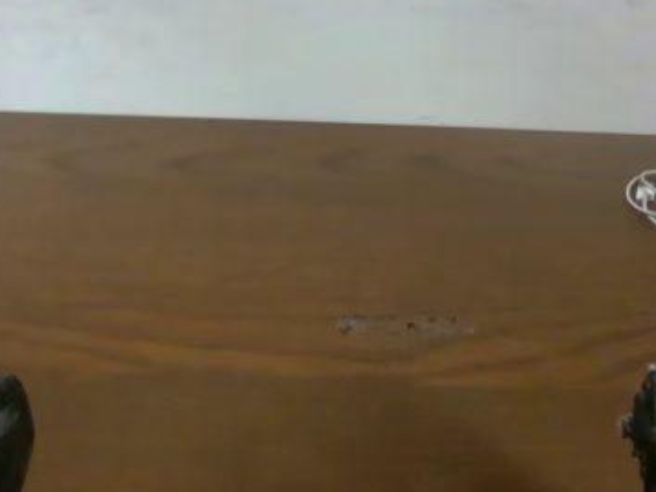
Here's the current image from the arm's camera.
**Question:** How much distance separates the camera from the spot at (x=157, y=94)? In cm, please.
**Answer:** About 60 cm.

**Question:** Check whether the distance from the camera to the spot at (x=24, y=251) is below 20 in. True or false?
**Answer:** True.

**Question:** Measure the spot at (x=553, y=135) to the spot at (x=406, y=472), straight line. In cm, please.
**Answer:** About 43 cm.

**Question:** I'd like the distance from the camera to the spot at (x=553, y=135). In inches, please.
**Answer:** About 24 in.

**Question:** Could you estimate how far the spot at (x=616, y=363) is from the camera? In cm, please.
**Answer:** About 34 cm.

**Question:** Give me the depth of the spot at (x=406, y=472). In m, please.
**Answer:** About 0.28 m.

